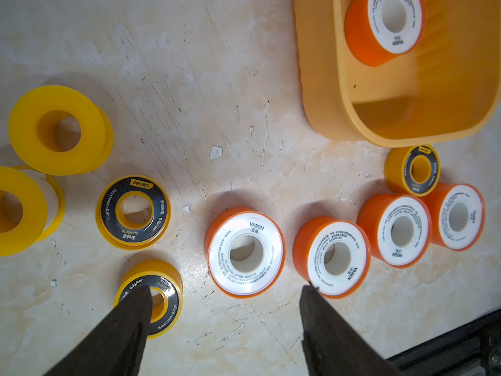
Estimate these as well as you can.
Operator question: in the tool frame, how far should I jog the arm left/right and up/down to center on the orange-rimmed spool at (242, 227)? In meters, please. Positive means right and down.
[+0.019, +0.025]
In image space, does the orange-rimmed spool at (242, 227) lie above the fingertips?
yes
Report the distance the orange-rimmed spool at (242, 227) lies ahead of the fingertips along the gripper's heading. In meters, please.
0.079
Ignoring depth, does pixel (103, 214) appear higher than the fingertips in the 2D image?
yes
